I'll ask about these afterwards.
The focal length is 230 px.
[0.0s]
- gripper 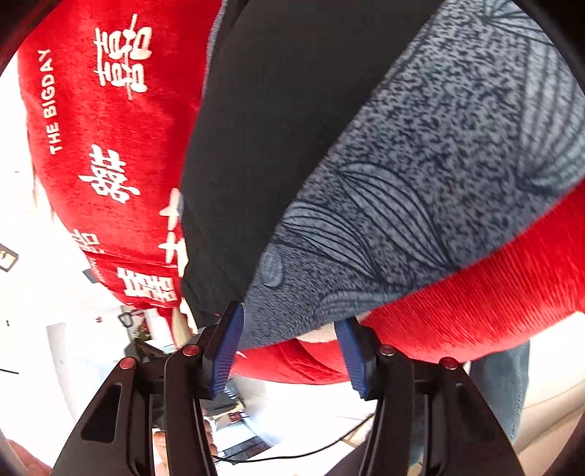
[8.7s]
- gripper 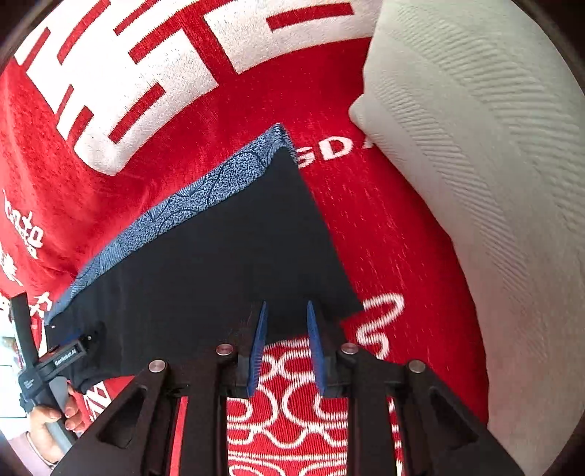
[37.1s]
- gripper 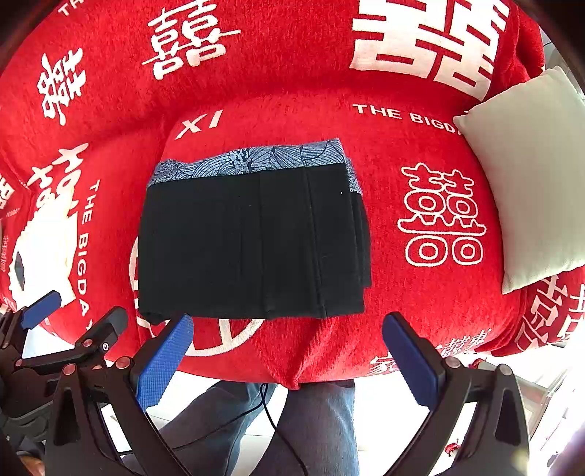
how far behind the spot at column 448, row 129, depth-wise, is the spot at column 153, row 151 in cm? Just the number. 8
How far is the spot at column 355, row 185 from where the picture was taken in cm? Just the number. 25
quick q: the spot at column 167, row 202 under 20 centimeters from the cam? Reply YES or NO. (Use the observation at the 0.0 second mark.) NO.
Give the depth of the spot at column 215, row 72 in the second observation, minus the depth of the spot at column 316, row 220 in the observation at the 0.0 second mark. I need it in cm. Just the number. 8
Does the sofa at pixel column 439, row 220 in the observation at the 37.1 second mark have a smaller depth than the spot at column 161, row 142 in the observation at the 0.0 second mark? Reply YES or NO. YES.
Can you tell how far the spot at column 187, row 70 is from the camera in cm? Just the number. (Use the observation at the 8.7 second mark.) 15
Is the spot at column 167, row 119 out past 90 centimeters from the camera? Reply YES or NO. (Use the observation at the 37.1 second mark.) NO.
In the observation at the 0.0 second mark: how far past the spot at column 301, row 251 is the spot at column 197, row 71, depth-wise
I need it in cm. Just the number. 20
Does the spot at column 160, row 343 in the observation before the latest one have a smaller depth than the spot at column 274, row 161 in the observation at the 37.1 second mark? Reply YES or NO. YES.
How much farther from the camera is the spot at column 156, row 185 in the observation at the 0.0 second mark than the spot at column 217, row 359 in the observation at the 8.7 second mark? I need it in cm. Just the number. 44
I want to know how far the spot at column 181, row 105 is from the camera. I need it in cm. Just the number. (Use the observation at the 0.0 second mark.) 35
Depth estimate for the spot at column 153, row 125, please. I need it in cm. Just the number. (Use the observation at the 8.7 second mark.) 19
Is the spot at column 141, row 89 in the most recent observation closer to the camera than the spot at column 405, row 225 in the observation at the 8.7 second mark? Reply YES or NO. NO.
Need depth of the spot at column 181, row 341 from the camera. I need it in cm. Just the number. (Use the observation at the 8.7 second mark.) 17
